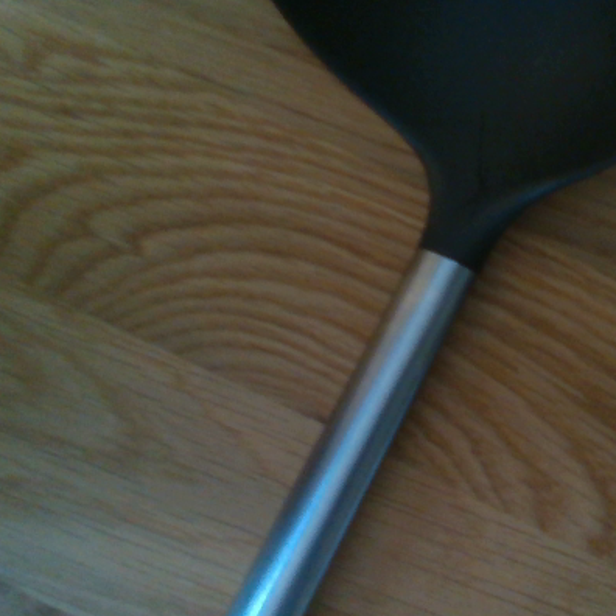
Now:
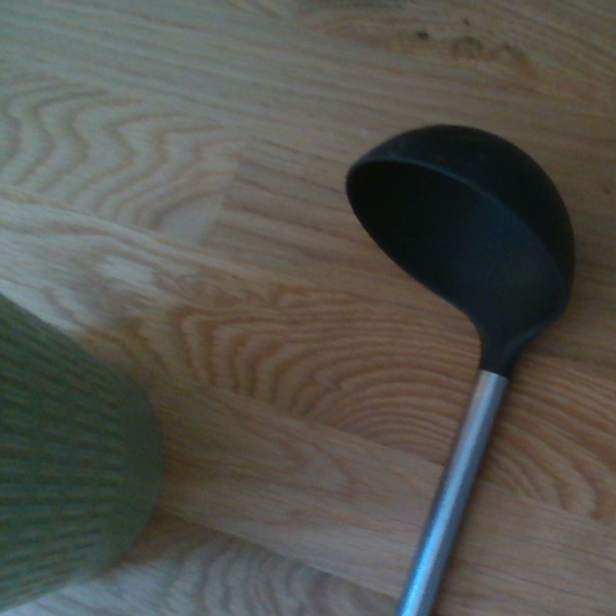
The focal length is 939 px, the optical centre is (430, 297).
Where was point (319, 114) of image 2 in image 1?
out of view
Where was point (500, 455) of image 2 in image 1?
[435, 414]
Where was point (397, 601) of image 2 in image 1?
out of view
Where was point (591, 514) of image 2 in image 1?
[592, 543]
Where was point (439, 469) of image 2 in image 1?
[315, 428]
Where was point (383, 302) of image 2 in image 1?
[247, 95]
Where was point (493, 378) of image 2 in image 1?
[447, 269]
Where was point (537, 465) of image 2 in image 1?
[503, 443]
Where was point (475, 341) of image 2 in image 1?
[420, 195]
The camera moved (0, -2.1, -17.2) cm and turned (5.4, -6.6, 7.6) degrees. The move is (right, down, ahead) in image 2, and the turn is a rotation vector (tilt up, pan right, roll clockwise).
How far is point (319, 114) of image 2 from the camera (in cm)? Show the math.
Match in image 1: out of view, so can't triangulate
Depth by eye ≈ 38.5 cm
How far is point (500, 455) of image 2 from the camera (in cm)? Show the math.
Match in image 1: (435, 414)
Lens distortion: small
With the camera's turn undone = (435, 414) rotated by (-5.4, 6.6, -7.6) degrees = (566, 497)
Parallax in x = 566 - 500 = 66 px
Pixels from centre = 566 - 430 = 136 px
Depth = (focal length × move right - pixels from centre × move ahead) / parallax = (939 × 0 - 136 × (-17.2)) / 66 = (0 - (-2339.2)) / 66 = 2339.2 / 66 = 35.4 cm
